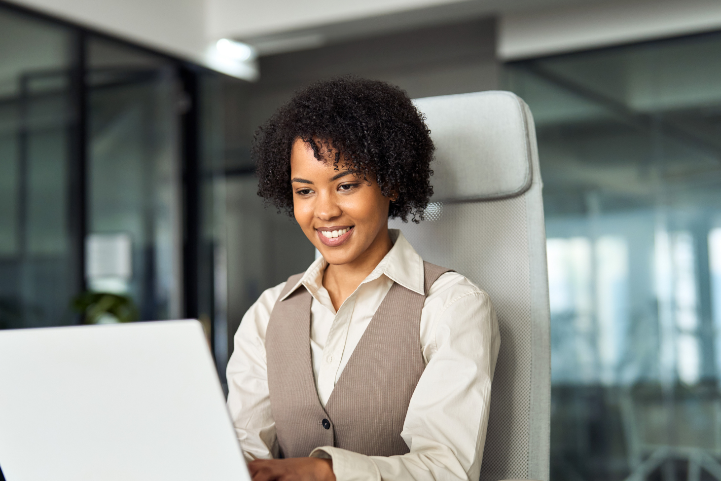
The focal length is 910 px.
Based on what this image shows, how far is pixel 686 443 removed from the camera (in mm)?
3759

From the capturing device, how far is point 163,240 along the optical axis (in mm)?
4326

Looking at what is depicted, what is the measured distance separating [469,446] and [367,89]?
0.64 m

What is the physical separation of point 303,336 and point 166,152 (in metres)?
3.02

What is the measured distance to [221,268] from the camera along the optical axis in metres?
4.62

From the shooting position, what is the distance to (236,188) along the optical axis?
4.68 meters

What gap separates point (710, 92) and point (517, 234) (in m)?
2.49

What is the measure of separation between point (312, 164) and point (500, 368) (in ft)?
1.58

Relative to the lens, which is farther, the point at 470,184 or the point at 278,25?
the point at 278,25

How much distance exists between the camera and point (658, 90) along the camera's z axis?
3878mm

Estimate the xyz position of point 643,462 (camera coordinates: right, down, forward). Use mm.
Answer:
(1174, 921, 3840)

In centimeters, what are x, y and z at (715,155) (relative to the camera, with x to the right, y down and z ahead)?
(143, -34, 375)

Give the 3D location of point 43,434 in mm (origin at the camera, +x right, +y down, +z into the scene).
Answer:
(-358, 219, 1012)

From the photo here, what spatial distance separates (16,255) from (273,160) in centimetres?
210

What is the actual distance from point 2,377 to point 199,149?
3.62 metres

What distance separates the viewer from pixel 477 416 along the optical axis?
1315 mm

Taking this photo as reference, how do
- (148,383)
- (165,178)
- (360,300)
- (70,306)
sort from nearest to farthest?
(148,383) < (360,300) < (70,306) < (165,178)

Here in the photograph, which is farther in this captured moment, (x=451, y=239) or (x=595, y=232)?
(x=595, y=232)

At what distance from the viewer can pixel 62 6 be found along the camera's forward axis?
3628mm

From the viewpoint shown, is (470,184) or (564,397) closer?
(470,184)

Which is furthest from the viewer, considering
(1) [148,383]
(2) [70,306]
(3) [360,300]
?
(2) [70,306]

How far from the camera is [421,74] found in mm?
4479

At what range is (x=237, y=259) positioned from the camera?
15.4 feet
